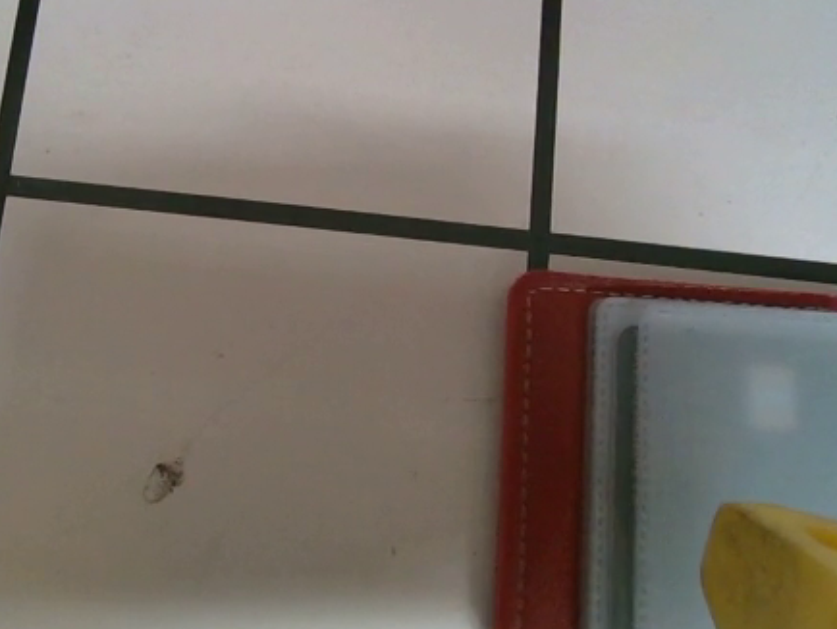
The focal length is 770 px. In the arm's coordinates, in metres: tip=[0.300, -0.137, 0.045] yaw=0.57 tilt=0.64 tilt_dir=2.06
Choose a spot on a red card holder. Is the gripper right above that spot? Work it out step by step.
Red card holder: at (550, 303)
Where the gripper would land: (313, 498)
Offset right in the picture ≈ 0.040 m
Offset up in the picture ≈ 0.033 m
Picture right, in the arm's axes = (cos(yaw), sin(yaw)) = (cos(0.57), sin(0.57)) = (0.842, 0.540)
Picture up, in the arm's axes = (-sin(yaw), cos(yaw)) = (-0.540, 0.842)
Move = offset right * picture right + offset up * picture up = 0.040 * (0.842, 0.540) + 0.033 * (-0.540, 0.842) = (0.016, 0.049) m
Target = tip + move = (0.300, -0.137) + (0.016, 0.049) = (0.316, -0.088) m
Length of the move = sqrt(0.016^2 + 0.049^2) = 0.052 m
Lined up (within 0.02 m)? 0.052 >= 0.02, so no
